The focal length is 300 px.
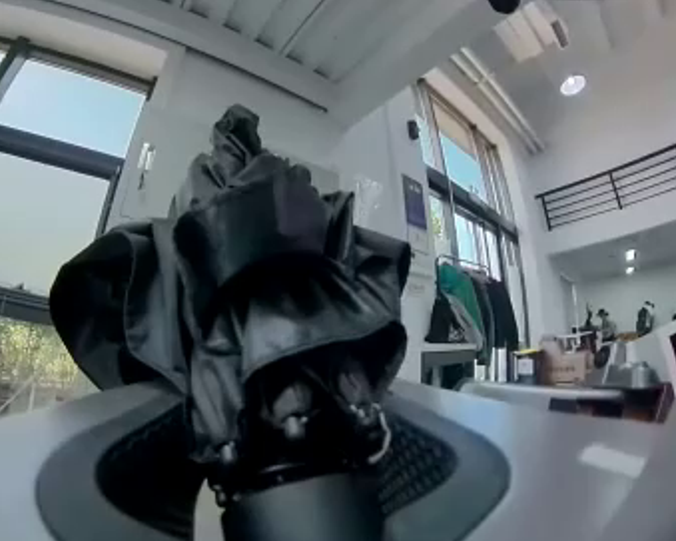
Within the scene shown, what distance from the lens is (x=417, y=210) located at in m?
2.571

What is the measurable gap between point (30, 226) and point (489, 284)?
3262mm

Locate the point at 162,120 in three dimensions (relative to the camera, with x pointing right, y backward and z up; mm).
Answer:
(-578, -817, 499)

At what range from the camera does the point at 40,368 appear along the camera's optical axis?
40.37 inches

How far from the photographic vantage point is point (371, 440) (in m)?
0.086

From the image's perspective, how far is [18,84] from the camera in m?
0.901

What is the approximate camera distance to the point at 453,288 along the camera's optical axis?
244.4 centimetres

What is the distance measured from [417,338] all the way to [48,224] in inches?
96.65

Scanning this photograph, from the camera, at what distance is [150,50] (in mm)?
1208

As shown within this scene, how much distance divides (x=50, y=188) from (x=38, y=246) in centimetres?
31.6

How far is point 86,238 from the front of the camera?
3.935 ft

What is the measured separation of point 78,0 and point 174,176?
138.4 centimetres

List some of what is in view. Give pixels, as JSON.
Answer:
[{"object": "bunched canopy", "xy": [242, 302]}]

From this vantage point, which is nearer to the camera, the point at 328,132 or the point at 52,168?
the point at 52,168

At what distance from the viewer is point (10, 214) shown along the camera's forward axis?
0.940m

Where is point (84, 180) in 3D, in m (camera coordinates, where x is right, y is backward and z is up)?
(-1.326, -1.193, 0.451)

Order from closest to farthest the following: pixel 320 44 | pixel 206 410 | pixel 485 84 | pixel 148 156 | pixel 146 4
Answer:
1. pixel 206 410
2. pixel 148 156
3. pixel 146 4
4. pixel 320 44
5. pixel 485 84

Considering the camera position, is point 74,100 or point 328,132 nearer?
point 74,100
